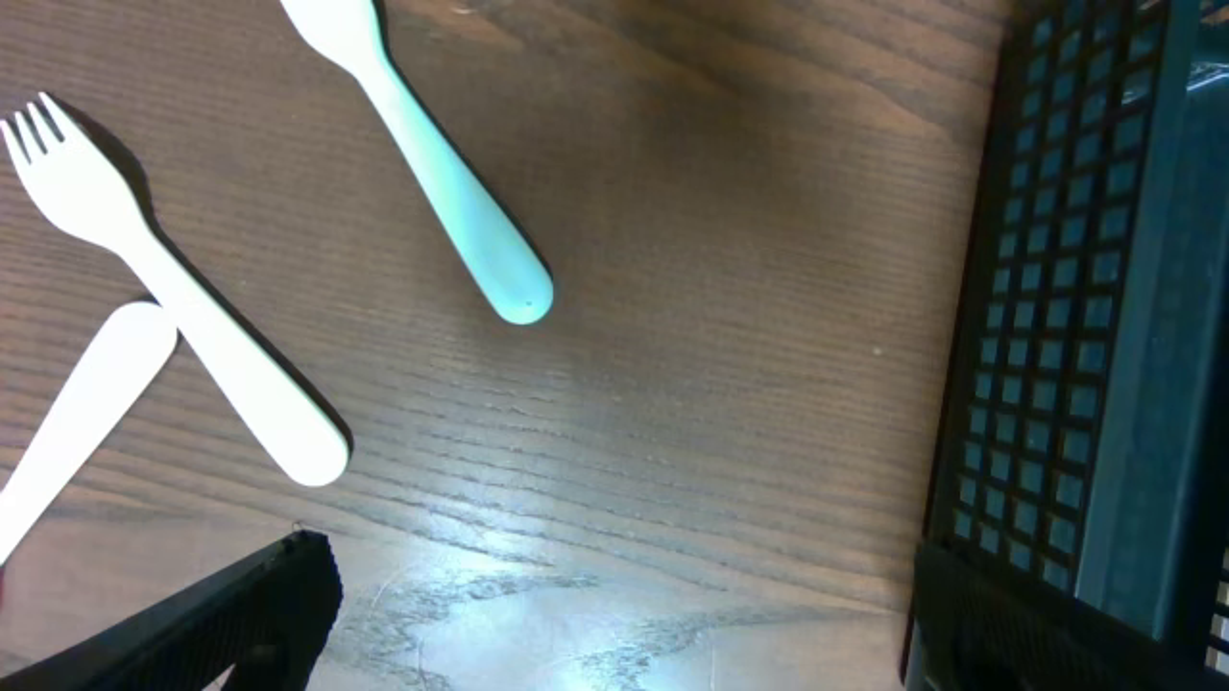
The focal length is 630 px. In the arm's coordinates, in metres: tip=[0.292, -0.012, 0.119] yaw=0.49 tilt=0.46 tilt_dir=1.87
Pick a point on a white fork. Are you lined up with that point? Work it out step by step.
White fork: pixel (73, 183)
Going straight down, the gripper lands at: (581, 436)
Gap right in the image ≈ -0.167 m
Gap up in the image ≈ 0.084 m
Image right, in the arm's axes = (cos(yaw), sin(yaw)) = (cos(0.49), sin(0.49)) = (0.882, 0.471)
Image up, in the arm's axes = (-sin(yaw), cos(yaw)) = (-0.471, 0.882)
Move = gap right * image right + gap up * image up = -0.167 * (0.882, 0.471) + 0.084 * (-0.471, 0.882) = (-0.187, -0.005) m
Target = tip + move = (0.292, -0.012) + (-0.187, -0.005) = (0.105, -0.017) m
Length of the move = sqrt((-0.187)^2 + (-0.005)^2) = 0.187 m
Lined up (within 0.02 m)? 0.187 >= 0.02, so no
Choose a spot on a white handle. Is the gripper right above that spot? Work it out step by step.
White handle: pixel (129, 348)
Going straight down, the gripper lands at: (581, 436)
Gap right in the image ≈ -0.153 m
Gap up in the image ≈ 0.030 m
Image right, in the arm's axes = (cos(yaw), sin(yaw)) = (cos(0.49), sin(0.49)) = (0.882, 0.471)
Image up, in the arm's axes = (-sin(yaw), cos(yaw)) = (-0.471, 0.882)
Move = gap right * image right + gap up * image up = -0.153 * (0.882, 0.471) + 0.030 * (-0.471, 0.882) = (-0.149, -0.046) m
Target = tip + move = (0.292, -0.012) + (-0.149, -0.046) = (0.143, -0.058) m
Length of the move = sqrt((-0.149)^2 + (-0.046)^2) = 0.156 m
Lined up (within 0.02 m)? 0.156 >= 0.02, so no
